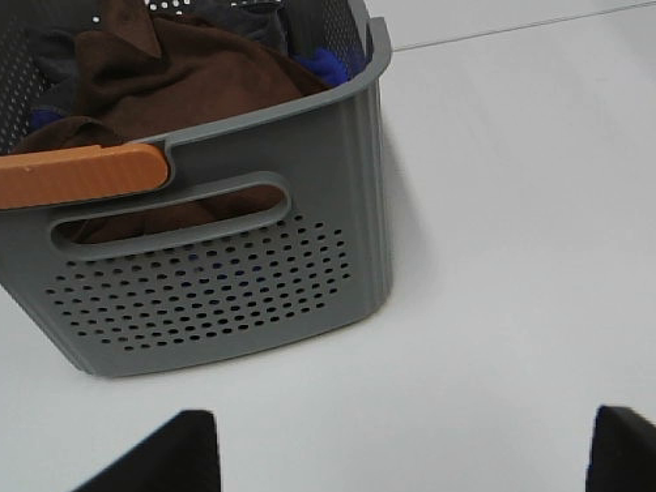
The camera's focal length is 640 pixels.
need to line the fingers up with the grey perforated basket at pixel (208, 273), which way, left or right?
left
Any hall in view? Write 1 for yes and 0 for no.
0
